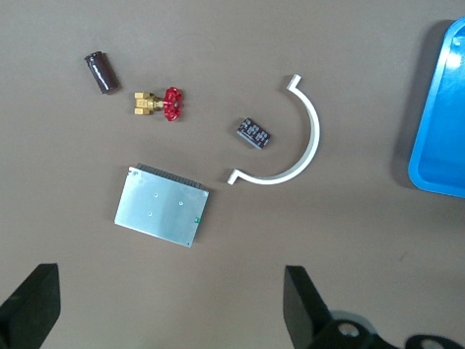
For the fingertips to be even with the red handwheel, the arm must advance 0.42 m.
To point straight at the red handwheel, the robot's hand shifts in its camera picture up.
